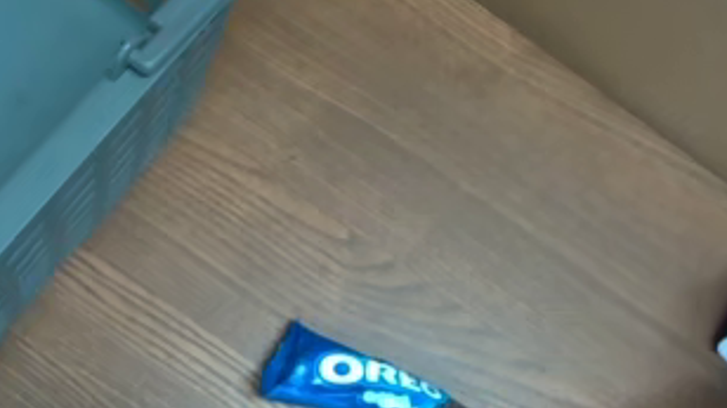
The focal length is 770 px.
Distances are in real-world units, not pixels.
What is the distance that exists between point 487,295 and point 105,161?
0.33 m

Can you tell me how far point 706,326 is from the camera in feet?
2.11

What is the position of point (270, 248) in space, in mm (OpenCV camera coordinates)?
(-68, 33, 570)

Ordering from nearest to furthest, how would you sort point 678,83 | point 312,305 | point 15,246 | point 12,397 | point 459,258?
point 15,246 < point 12,397 < point 312,305 < point 459,258 < point 678,83

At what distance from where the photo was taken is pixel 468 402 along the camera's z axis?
570 mm

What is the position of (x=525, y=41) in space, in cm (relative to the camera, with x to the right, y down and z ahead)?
(14.7, -14.7, 69.0)

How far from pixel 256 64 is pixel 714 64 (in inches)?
14.65

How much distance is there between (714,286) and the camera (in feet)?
2.16

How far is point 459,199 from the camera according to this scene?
622 millimetres

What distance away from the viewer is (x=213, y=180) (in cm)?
57.6

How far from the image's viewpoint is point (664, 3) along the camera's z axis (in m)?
0.60

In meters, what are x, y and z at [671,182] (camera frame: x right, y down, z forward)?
(0.280, -0.019, 0.683)

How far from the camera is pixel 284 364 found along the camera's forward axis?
1.707 feet

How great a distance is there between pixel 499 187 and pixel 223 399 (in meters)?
0.28

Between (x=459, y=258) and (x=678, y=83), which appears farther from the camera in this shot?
(x=678, y=83)

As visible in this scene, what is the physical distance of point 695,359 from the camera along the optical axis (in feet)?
2.07

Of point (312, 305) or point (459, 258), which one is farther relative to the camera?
point (459, 258)

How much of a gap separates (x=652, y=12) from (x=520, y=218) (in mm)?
198

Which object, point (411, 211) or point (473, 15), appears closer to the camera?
point (411, 211)

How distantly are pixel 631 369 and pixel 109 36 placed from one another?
0.48 m

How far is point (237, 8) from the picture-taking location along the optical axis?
24.71 inches

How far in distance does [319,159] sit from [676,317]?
1.082 feet

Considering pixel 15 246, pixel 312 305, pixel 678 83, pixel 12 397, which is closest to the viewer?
pixel 15 246
